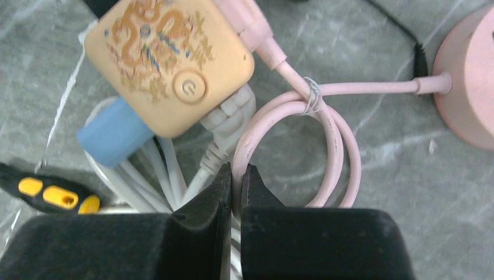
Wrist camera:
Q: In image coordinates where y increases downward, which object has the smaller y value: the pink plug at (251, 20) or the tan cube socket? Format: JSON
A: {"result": "the pink plug"}
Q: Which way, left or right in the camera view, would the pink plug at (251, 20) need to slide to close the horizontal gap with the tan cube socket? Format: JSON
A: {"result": "left"}
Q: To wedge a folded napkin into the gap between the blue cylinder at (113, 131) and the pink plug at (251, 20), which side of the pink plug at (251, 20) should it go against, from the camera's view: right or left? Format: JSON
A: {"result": "left"}
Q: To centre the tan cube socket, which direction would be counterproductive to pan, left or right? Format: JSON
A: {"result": "right"}
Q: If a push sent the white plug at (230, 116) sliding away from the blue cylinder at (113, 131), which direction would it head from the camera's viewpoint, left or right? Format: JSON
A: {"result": "right"}
